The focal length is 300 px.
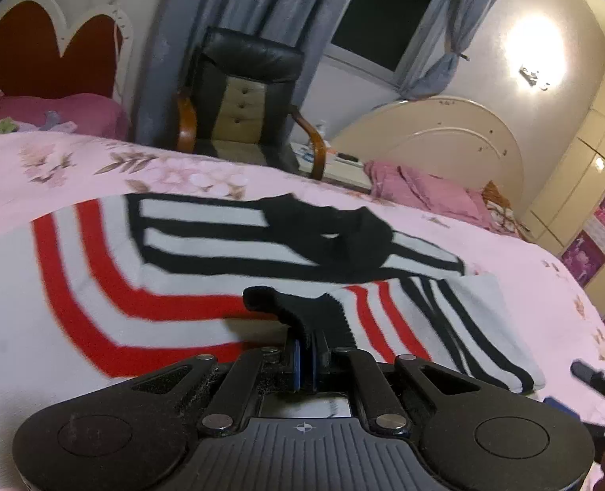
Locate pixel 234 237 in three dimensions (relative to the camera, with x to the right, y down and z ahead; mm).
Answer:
(-55, -6, 234)

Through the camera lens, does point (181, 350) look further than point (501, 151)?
No

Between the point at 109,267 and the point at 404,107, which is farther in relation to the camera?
the point at 404,107

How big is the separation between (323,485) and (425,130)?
1870mm

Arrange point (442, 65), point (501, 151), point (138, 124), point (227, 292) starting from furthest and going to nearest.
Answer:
point (501, 151) → point (442, 65) → point (138, 124) → point (227, 292)

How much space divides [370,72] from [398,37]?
29.9cm

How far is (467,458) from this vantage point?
4.3cm

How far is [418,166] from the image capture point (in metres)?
1.757

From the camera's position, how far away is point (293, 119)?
1.214 metres

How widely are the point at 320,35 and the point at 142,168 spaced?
123.6 cm

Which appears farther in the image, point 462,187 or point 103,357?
point 462,187

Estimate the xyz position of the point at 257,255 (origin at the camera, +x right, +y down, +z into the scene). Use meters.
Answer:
(-0.035, 0.008, 0.231)

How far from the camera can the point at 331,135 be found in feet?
5.221

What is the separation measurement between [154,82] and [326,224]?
4.027 feet

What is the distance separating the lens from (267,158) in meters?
1.174

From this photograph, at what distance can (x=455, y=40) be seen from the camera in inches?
47.01

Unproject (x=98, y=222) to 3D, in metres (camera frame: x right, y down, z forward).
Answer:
(-0.150, -0.019, 0.181)

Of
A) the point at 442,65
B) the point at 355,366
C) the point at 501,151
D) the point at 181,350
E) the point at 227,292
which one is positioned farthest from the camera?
the point at 501,151

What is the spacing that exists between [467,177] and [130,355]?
224.7 cm

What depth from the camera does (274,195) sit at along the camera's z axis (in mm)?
304

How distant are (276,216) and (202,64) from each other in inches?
39.52

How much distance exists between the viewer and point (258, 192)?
0.296 metres

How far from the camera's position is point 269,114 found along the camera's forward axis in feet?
3.831
